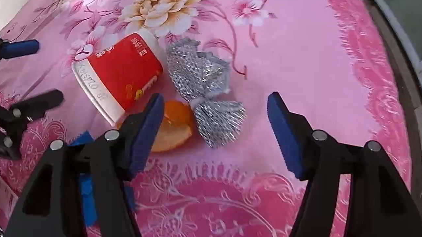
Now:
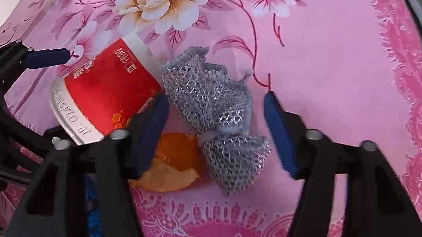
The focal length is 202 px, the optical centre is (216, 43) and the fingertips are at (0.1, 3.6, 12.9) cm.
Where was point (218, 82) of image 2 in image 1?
[207, 60]
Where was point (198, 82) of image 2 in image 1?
[191, 62]
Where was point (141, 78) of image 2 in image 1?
[149, 60]
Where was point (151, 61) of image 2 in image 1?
[157, 49]
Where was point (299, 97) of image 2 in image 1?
[269, 82]
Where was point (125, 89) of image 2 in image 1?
[137, 68]
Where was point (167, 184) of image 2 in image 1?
[164, 144]
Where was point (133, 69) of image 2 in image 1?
[144, 53]
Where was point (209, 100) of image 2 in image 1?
[200, 74]
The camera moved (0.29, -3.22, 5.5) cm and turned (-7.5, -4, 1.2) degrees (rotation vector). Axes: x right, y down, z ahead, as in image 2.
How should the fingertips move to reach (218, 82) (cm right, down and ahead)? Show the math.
In image 1: (207, 60)
Lens distortion: small
With the camera's turn undone = (207, 60) rotated by (7.5, 4, -1.2) degrees = (221, 34)
Parallax in y = 34 − 82 = -48 px
Pixels from centre = 34 − 43 = -9 px
Depth = (focal length × move down − pixels from centre × move ahead) ÷ parallax = (202 × (-3.22) − (-9) × 5.5) ÷ (-48) = (-650.44 − (-49.5)) ÷ (-48) = -600.94 ÷ (-48) = 12.5 cm
Right of the camera = (x − centre x) × depth ÷ focal length = (218 − 216) × 12.5 ÷ 202 = 0.1 cm
Down from the camera = (y − centre y) × depth ÷ focal length = (82 − 43) × 12.5 ÷ 202 = 2.4 cm
Offset = (right, down, depth) − fingertips = (0.1, 2.4, 12.5) − (0.1, 3.6, 12.9) = (0.0, -1.2, -0.4) cm
Would the fingertips close on that exact spot? maybe
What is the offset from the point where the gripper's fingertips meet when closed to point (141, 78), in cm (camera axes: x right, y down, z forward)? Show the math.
In image 1: (149, 60)
Lens distortion: small
With the camera's turn undone = (149, 60) rotated by (7.5, 4, -1.2) degrees = (165, 35)
Parallax in y = 35 − 78 = -43 px
Pixels from centre = 35 − 43 = -8 px
Depth = (focal length × move down − pixels from centre × move ahead) ÷ parallax = (202 × (-3.22) − (-8) × 5.5) ÷ (-43) = (-650.44 − (-44)) ÷ (-43) = -606.44 ÷ (-43) = 14.1 cm
Right of the camera ≈ -5.6 cm
Down from the camera ≈ 2.6 cm
Offset = (right, down, depth) − fingertips = (-5.6, 2.6, 14.1) − (0.1, 3.6, 12.9) = (-5.7, -1.0, 1.2) cm
Would the fingertips close on that exact spot? no
